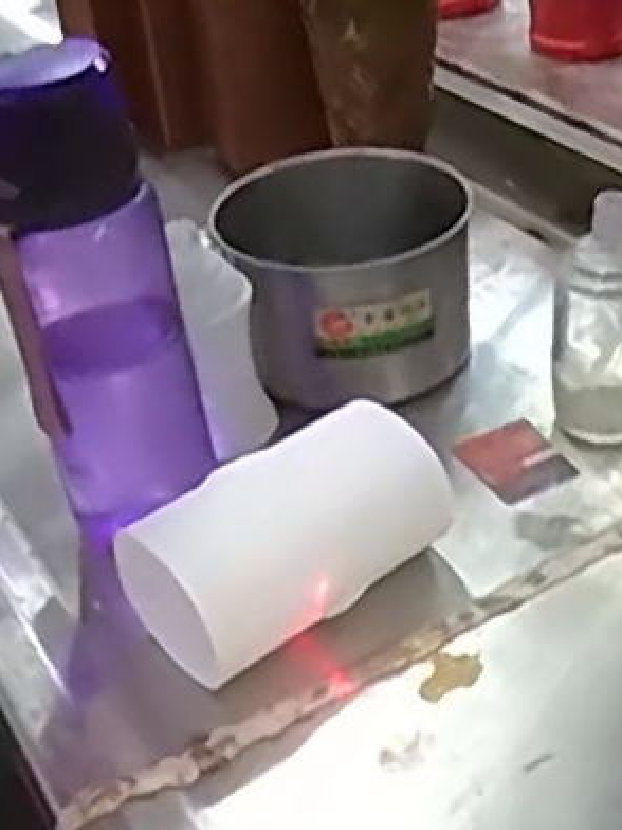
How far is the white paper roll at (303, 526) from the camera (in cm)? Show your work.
Endpoints: (142, 624), (432, 446)
True size ≈ 14.5 cm
Size in pixels = √((432 - 142)² + (624 - 446)²) = 340 px
Focal length ≈ 1230 px
Distance = focal length × true size / size in pixels = 1230 × 14.5 / 340 = 52.5 cm
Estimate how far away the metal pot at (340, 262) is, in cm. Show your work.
Endpoints: (207, 226), (469, 226)
True size ≈ 14.3 cm
Size in pixels = 469 - 207 = 262 px
Distance = focal length × true size / size in pixels = 1230 × 14.3 / 262 = 67.1 cm
